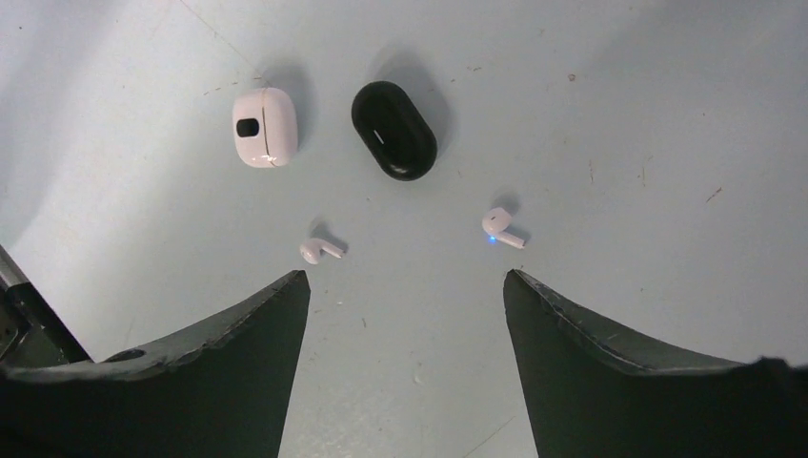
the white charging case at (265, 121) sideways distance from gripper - 9 cm to the left
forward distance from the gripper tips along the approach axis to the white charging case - 15 cm
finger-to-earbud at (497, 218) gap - 13 cm
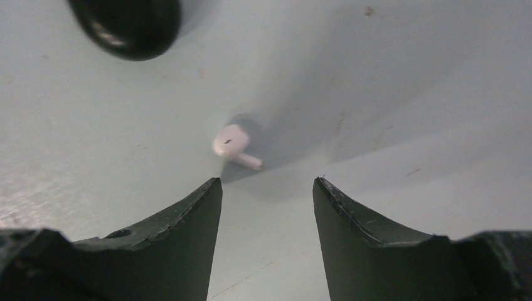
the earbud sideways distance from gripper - 2 cm to the left
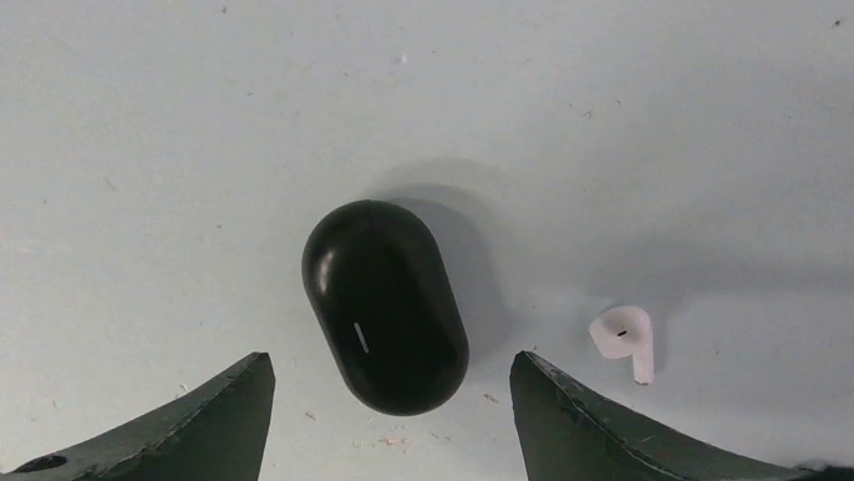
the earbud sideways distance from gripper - 7 cm to the right
